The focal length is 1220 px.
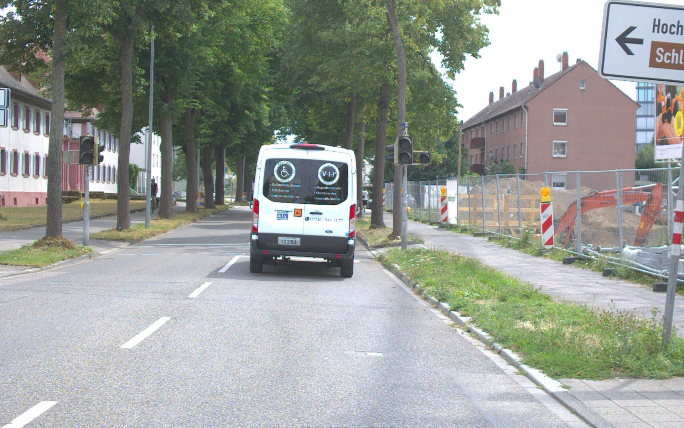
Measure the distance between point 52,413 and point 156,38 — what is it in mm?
36680

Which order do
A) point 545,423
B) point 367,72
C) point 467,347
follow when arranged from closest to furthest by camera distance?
point 545,423, point 467,347, point 367,72

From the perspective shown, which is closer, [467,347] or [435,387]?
[435,387]

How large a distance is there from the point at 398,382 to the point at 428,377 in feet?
1.30

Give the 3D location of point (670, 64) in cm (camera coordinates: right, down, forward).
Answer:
(293, -127, 1080)

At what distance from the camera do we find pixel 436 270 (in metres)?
24.2

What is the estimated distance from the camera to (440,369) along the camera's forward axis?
11.1 metres

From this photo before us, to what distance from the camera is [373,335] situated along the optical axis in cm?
1398

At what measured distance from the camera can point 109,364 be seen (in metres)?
10.6

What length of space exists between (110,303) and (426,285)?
21.4ft

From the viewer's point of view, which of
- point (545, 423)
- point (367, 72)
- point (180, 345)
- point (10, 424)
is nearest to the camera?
point (10, 424)

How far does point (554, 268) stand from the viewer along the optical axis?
2611cm

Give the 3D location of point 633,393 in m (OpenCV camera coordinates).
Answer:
(2.42, 1.50, 10.05)

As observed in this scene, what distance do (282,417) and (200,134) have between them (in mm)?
55340

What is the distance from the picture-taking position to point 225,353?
1172cm

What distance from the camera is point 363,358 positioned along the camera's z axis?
11.8m

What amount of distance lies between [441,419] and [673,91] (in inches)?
164

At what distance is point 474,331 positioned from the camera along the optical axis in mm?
14901

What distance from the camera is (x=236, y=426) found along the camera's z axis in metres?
8.10

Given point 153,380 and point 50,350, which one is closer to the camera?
point 153,380

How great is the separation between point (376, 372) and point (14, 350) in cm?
338

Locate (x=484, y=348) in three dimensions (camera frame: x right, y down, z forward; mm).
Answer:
(1557, 1477, 13116)
